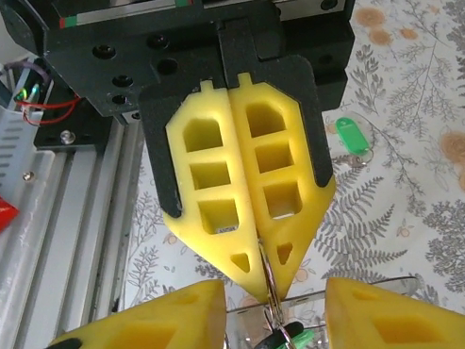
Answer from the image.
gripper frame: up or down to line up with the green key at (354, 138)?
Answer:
down
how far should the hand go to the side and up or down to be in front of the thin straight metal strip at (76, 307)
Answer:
0.156 m to the left, 0.161 m down
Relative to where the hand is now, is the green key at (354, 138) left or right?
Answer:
right
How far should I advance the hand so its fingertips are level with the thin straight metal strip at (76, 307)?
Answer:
0.145 m
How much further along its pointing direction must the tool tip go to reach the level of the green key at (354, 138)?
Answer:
0.277 m
